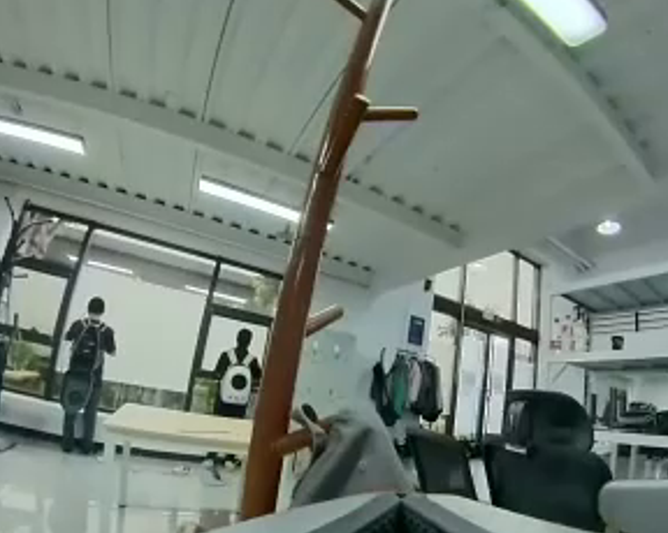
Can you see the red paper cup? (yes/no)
No
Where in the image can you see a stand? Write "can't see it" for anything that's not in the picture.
column 309, row 249
